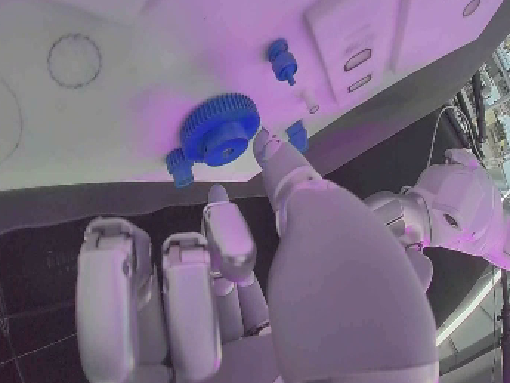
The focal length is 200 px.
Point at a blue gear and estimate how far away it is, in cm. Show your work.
Pixel: (219, 130)
Opposite edges: (190, 159), (250, 99)
Apparent size = sqrt((250 - 190)**2 + (159 - 99)**2) = 85 px
Actual size ~ 5.6 cm
Distance from the camera = focal length * actual size / apparent size = 200 * 5.6 / 85 = 13.2 cm
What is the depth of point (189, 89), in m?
0.100
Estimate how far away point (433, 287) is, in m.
0.966
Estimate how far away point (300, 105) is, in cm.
17.8
